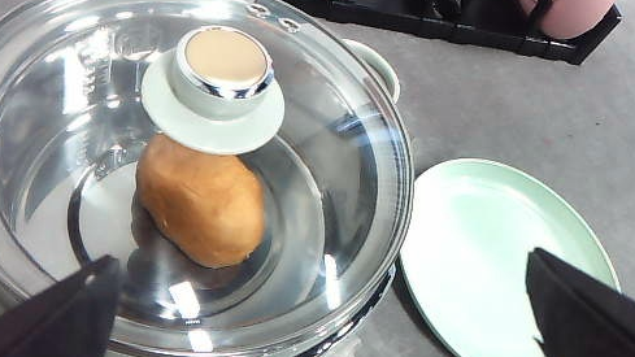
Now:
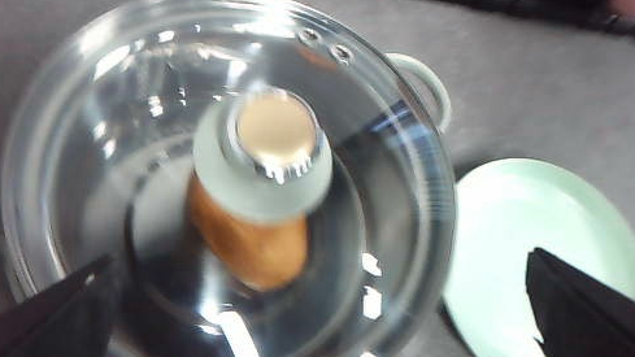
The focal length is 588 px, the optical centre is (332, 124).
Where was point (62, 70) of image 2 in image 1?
[7, 33]
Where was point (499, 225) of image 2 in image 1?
[460, 225]
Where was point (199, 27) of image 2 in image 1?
[150, 11]
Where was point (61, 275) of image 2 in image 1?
out of view
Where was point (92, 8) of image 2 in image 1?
hidden
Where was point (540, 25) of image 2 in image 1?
[480, 49]
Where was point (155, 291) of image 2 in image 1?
hidden
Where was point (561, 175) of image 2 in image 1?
[515, 176]
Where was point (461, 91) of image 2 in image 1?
[411, 105]
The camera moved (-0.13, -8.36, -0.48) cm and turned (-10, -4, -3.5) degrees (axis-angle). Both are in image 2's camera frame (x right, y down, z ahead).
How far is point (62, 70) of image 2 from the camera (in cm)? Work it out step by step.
Same point in image 1: (7, 33)
Lens distortion: small
With the camera's turn undone = (7, 33) rotated by (10, 4, 3.5) degrees = (55, -90)
Shift in y = -90 - 70 = -160 px
Pixels from centre = -90 - 124 = -214 px
Depth = (focal length × move down - pixels from centre × move ahead) / shift = (588 × (-8.36) - (-214) × (-0.48)) / (-160) = (-4915.68 - 102.72) / (-160) = -5018.4 / (-160) = 31.4 cm
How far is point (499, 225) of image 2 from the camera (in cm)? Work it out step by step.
Same point in image 1: (460, 225)
Lens distortion: small
With the camera's turn undone = (460, 225) rotated by (10, 4, 3.5) degrees = (498, 131)
Shift in y = 131 - 225 = -94 px
Pixels from centre = 131 - 124 = 7 px
Depth = (focal length × move down - pixels from centre × move ahead) / shift = (588 × (-8.36) - 7 × (-0.48)) / (-94) = (-4915.68 - (-3.36)) / (-94) = -4912.32 / (-94) = 52.3 cm
